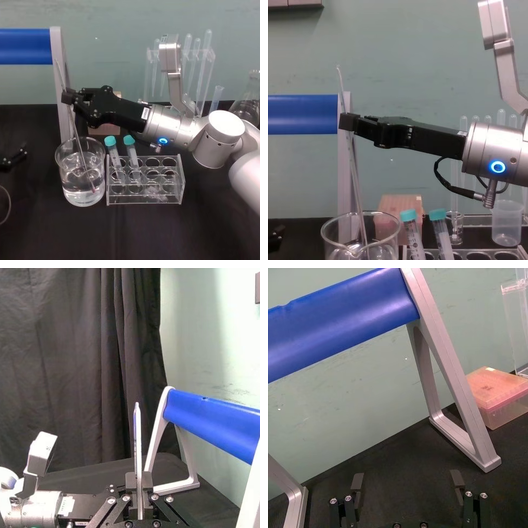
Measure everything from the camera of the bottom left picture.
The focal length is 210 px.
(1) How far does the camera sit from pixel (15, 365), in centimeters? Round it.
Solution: I'd say 118 cm.
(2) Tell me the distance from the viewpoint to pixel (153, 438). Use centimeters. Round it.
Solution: The camera is 52 cm from pixel (153, 438).
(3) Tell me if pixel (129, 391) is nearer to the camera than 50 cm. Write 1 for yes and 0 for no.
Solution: 0
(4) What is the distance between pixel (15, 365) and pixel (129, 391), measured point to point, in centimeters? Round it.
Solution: It comes to 73 cm.
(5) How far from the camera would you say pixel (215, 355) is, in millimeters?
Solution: Roughly 887 mm.
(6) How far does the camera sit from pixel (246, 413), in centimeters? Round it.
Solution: Depth: 28 cm.
